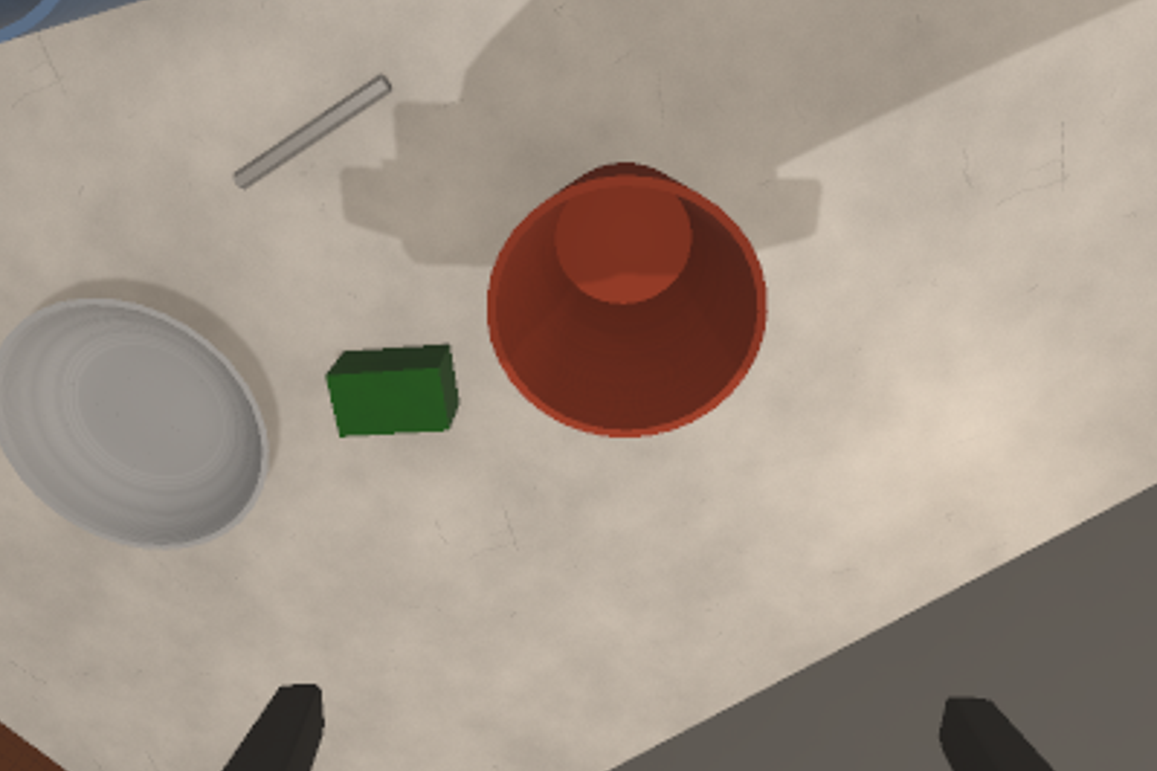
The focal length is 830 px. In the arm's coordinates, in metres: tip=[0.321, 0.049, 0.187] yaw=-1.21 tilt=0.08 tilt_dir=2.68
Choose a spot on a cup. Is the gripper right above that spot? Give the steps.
Cup: pixel (627, 302)
Going straight down, the gripper lands at: (621, 266)
Gap right in the picture ≈ 0.003 m
Gap up in the picture ≈ -0.016 m
Picture right, in the arm's axes = (cos(yaw), sin(yaw)) = (cos(-1.21), sin(-1.21)) = (0.353, -0.936)
Picture up, in the arm's axes = (-sin(yaw), cos(yaw)) = (0.936, 0.353)
Move = gap right × picture right + gap up × picture up = 0.003 × (0.353, -0.936) + (-0.016) × (0.936, 0.353) = (-0.014, -0.008) m
New position = tip + move = (0.321, 0.049) + (-0.014, -0.008) = (0.307, 0.041) m
Length of the move = √((-0.014)² + (-0.008)²) = 0.016 m
Lined up (within 0.02 m)? 0.016 < 0.02, so yes
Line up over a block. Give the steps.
Block: pixel (392, 389)
Going straight down, the gripper lands at: (621, 266)
Gap right in the picture ≈ -0.093 m
Gap up in the picture ≈ -0.049 m
Picture right, in the arm's axes = (cos(yaw), sin(yaw)) = (cos(-1.21), sin(-1.21)) = (0.353, -0.936)
Picture up, in the arm's axes = (-sin(yaw), cos(yaw)) = (0.936, 0.353)
Move = gap right × picture right + gap up × picture up = -0.093 × (0.353, -0.936) + (-0.049) × (0.936, 0.353) = (-0.079, 0.070) m
New position = tip + move = (0.321, 0.049) + (-0.079, 0.070) = (0.242, 0.119) m
Length of the move = √((-0.079)² + 0.070²) = 0.106 m
Already lined up (within 0.02 m)? 0.106 ≥ 0.02, so no
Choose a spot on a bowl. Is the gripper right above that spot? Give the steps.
Bowl: pixel (129, 424)
Going straight down, the gripper lands at: (621, 266)
Gap right in the picture ≈ -0.226 m
Gap up in the picture ≈ -0.084 m
Picture right, in the arm's axes = (cos(yaw), sin(yaw)) = (cos(-1.21), sin(-1.21)) = (0.353, -0.936)
Picture up, in the arm's axes = (-sin(yaw), cos(yaw)) = (0.936, 0.353)
Move = gap right × picture right + gap up × picture up = -0.226 × (0.353, -0.936) + (-0.084) × (0.936, 0.353) = (-0.158, 0.182) m
New position = tip + move = (0.321, 0.049) + (-0.158, 0.182) = (0.163, 0.231) m
Length of the move = √((-0.158)² + 0.182²) = 0.241 m
Lined up (within 0.02 m)? 0.241 ≥ 0.02, so no
